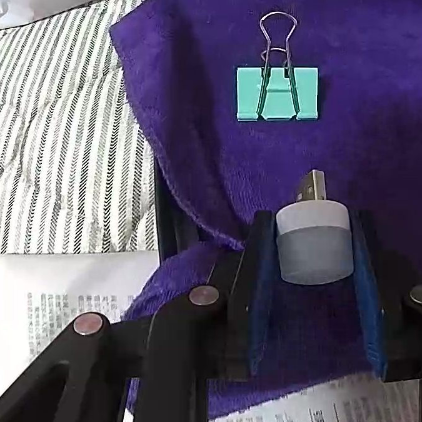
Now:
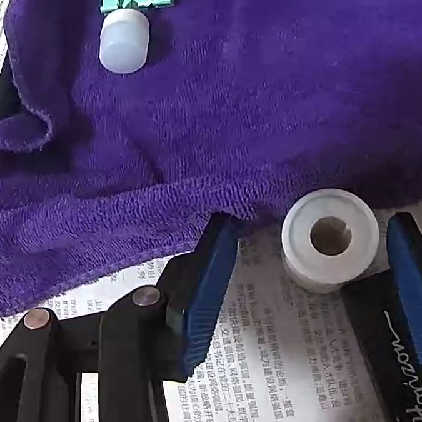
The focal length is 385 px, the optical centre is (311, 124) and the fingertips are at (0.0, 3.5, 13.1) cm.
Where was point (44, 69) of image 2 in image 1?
[200, 183]
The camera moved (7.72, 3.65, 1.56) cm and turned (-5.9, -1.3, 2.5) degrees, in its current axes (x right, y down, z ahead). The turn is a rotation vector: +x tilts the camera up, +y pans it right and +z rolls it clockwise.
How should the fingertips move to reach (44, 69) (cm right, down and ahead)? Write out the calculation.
In image 1: (200, 183)
Lens distortion: too large to triangulate
Estimated depth ≈ 14.0 cm
Right of the camera ≈ -11.9 cm
Down from the camera ≈ -2.4 cm
From the fingertips = (right, down, depth) − fingertips = (-11.9, -2.4, 14.0) − (0.0, 3.5, 13.1) = (-11.9, -5.9, 0.9) cm
Would closing now pinch that exact spot? no
